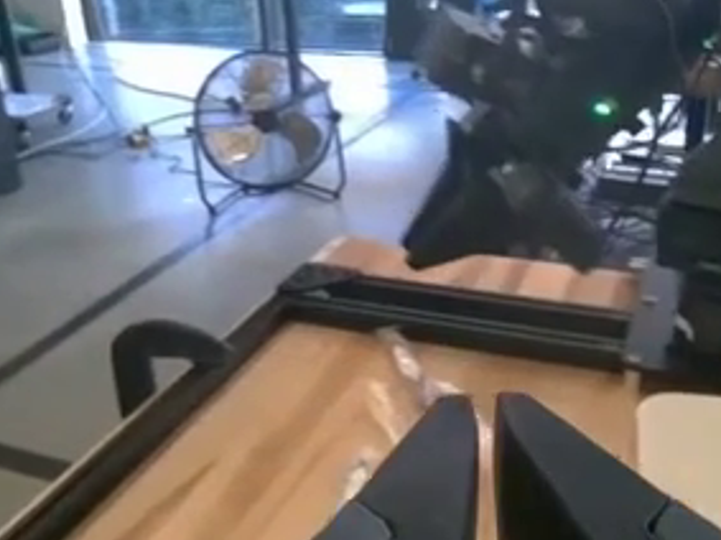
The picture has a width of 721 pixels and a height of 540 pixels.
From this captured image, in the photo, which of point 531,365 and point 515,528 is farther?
point 531,365

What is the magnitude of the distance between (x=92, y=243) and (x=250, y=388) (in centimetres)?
274.2

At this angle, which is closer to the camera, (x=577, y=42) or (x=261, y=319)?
(x=577, y=42)

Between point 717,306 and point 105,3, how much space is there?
205.59 inches

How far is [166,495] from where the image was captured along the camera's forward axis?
0.554 metres

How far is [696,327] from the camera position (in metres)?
0.615

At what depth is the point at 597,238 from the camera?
15.36 inches

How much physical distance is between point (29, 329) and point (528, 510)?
9.035ft

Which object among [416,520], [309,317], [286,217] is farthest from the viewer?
[286,217]

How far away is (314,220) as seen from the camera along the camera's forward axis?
331.7cm

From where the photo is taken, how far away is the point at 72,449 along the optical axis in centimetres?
206.5

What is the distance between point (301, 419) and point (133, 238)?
2761mm

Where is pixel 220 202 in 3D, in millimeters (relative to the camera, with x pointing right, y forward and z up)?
(-586, 3550, 286)

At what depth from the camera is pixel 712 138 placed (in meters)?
0.572

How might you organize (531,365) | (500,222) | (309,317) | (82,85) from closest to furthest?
1. (500,222)
2. (531,365)
3. (309,317)
4. (82,85)

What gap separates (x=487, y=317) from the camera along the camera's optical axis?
2.420 ft

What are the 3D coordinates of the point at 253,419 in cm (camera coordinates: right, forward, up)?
(-7.9, 62.7, -11.2)

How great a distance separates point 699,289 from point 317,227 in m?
2.693

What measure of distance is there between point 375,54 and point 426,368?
4272 mm

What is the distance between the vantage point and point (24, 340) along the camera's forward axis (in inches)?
101.48

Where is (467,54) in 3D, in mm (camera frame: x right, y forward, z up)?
(52, 395, 103)

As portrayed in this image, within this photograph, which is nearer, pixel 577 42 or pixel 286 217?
pixel 577 42

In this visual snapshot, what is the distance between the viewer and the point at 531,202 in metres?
0.393
